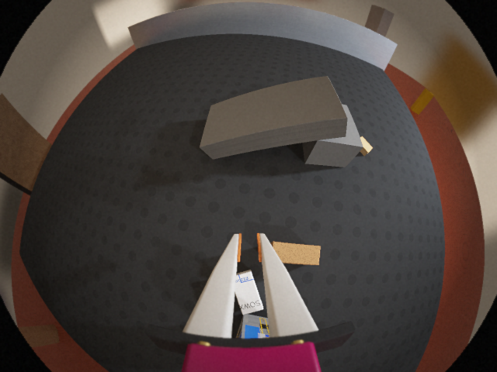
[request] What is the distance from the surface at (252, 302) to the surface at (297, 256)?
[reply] 0.075 m
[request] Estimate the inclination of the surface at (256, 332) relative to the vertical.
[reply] 0°
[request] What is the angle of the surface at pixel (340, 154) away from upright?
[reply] 0°
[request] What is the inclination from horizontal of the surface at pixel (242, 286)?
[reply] 0°
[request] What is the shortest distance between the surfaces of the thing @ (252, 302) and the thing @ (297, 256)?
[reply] 0.024 m
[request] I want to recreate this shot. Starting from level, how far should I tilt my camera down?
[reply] 67°
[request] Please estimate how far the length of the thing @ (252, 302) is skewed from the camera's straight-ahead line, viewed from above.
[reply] 16°
